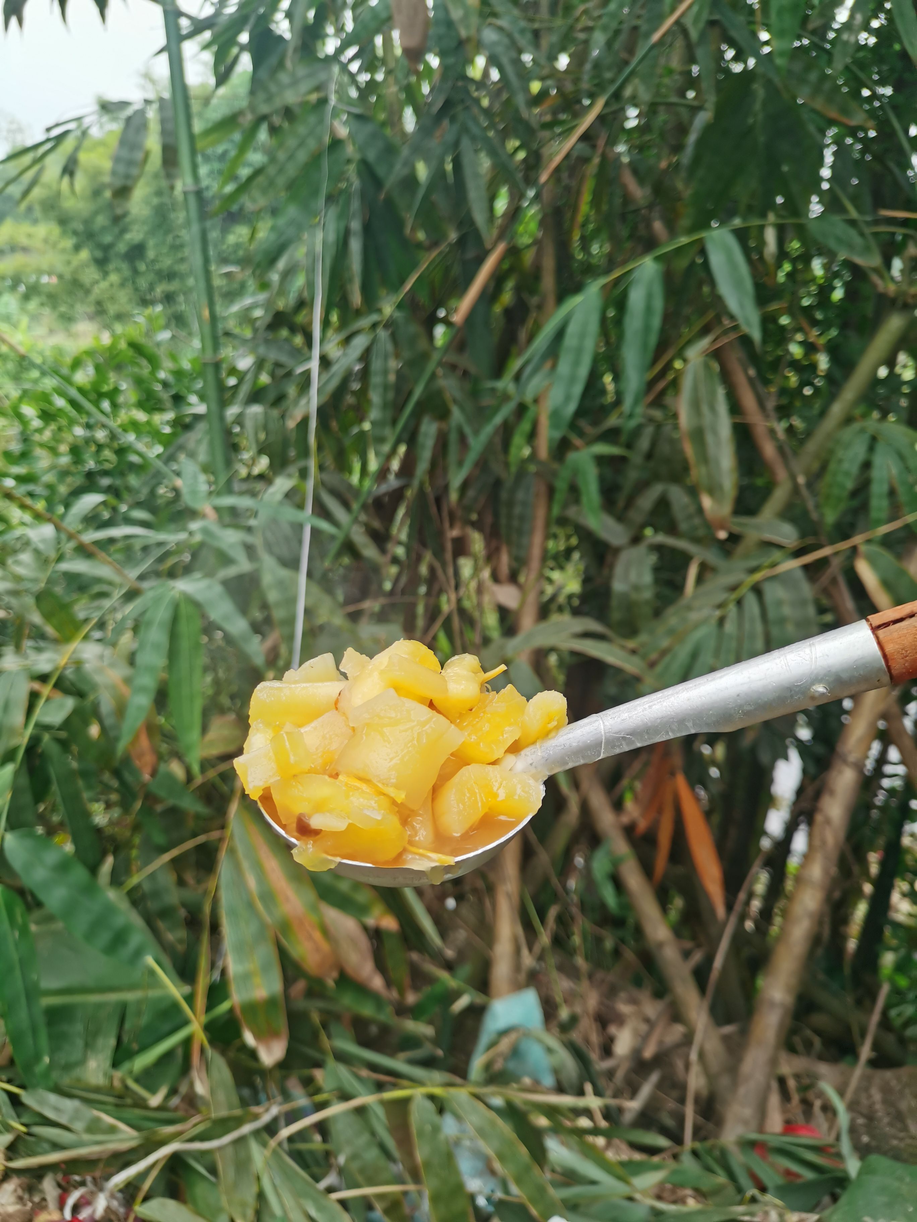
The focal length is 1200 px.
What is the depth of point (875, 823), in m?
1.266
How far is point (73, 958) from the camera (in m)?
0.906
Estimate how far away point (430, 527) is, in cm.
119.6
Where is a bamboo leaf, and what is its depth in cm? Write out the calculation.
Pixel: (252, 965)
Endpoints: (230, 843), (274, 1063)
Apparent size = √((274 - 230)² + (1063 - 843)²) = 224 px
Actual size ≈ 16.0 cm
Distance from the camera = focal length · actual size / apparent size = 1200 · 16.0 / 224 = 85.7 cm
